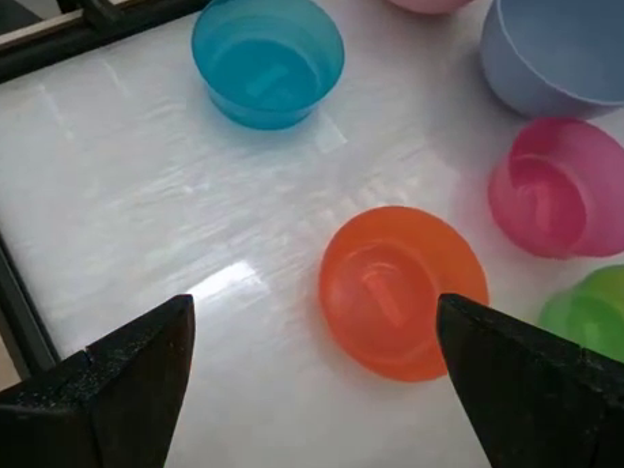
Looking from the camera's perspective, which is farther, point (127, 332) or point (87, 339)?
point (87, 339)

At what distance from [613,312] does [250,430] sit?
31.1cm

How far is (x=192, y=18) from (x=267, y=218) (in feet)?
0.657

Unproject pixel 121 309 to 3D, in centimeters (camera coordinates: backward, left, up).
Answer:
(-30.4, 13.6, -5.4)

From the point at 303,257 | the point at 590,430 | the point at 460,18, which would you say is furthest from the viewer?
the point at 460,18

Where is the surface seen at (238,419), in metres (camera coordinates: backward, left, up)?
(-0.300, 0.051, -0.129)

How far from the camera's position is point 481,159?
413 millimetres

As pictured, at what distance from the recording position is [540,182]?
41.5 cm

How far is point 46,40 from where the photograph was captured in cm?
34.1

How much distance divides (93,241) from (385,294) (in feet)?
0.737

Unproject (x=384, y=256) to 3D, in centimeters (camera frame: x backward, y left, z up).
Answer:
(-35.5, -5.6, -1.8)

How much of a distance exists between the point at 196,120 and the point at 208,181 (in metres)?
0.056

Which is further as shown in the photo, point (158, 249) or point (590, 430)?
point (158, 249)

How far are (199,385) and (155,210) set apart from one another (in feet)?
0.441

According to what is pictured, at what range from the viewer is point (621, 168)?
0.390 m

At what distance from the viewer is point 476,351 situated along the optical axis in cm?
9.2

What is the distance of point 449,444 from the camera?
1.070 ft

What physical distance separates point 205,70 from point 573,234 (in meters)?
0.347

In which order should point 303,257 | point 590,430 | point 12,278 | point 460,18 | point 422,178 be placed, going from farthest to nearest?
point 460,18, point 422,178, point 303,257, point 12,278, point 590,430

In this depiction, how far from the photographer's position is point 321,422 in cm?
31.1

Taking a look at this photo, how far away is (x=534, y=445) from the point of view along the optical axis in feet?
0.249

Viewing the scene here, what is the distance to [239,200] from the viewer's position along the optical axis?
348 mm

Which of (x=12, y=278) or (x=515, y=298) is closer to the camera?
(x=12, y=278)
